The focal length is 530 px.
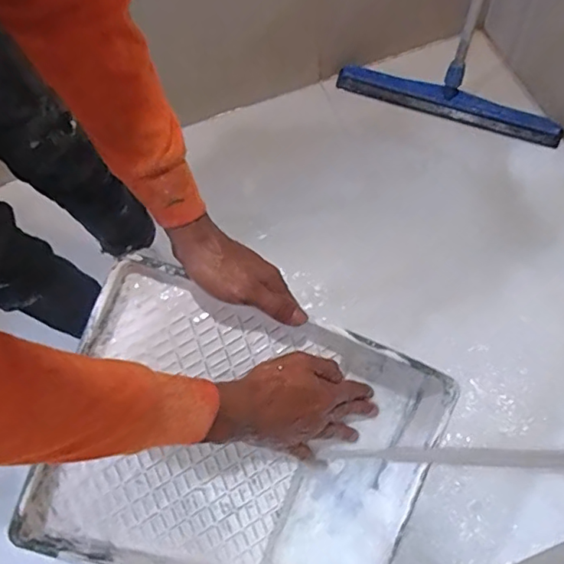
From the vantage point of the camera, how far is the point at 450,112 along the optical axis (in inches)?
52.39

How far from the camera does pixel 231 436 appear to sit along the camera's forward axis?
455mm

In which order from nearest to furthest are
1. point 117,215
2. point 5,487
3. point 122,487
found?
point 122,487
point 117,215
point 5,487

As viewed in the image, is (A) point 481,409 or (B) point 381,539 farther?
(A) point 481,409

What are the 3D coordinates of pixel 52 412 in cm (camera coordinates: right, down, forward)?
(-14.4, 8.2, 34.1)

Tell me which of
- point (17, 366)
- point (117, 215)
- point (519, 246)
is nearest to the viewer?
point (17, 366)

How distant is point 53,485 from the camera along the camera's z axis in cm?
51.9

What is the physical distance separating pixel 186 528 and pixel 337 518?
0.168 metres

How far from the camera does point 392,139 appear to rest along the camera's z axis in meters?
1.371

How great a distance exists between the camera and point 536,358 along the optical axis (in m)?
1.068

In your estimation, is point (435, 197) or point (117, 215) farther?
point (435, 197)

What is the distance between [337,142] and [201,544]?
3.459 feet

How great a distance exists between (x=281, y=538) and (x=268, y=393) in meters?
0.227

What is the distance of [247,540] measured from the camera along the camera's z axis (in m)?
0.563

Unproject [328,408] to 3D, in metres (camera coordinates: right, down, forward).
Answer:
(0.046, 0.122, 0.512)

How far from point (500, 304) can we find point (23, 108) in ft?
3.196

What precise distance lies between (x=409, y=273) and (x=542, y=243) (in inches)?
12.48

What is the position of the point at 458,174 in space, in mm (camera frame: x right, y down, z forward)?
(447, -270, 1316)

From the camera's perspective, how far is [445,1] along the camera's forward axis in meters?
1.321

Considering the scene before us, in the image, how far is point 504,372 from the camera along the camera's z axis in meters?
1.050

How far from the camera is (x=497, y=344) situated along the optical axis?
1.088m

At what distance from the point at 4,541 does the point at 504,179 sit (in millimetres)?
1321

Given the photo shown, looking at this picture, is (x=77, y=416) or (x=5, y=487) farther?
(x=5, y=487)
